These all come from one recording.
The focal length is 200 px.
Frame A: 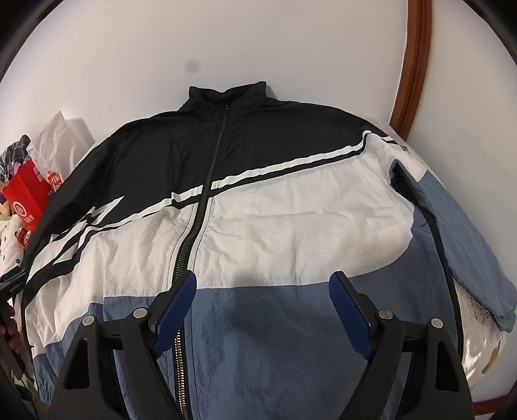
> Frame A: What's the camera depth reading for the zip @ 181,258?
Approximately 18.1 centimetres.
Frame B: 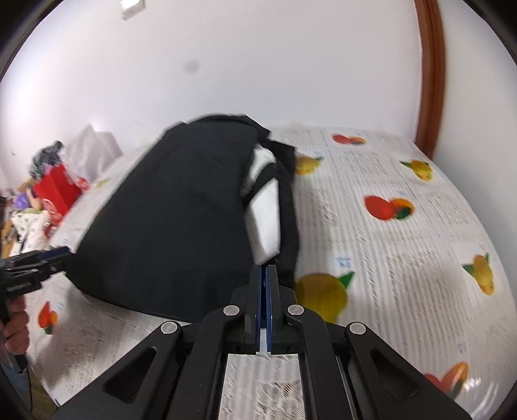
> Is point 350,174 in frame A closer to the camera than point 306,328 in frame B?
No.
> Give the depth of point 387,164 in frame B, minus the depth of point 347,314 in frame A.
24.3 centimetres.
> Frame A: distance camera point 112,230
Approximately 21.1 centimetres.
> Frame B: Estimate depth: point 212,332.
Approximately 6.1 centimetres.
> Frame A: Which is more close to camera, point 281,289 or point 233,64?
Point 281,289.
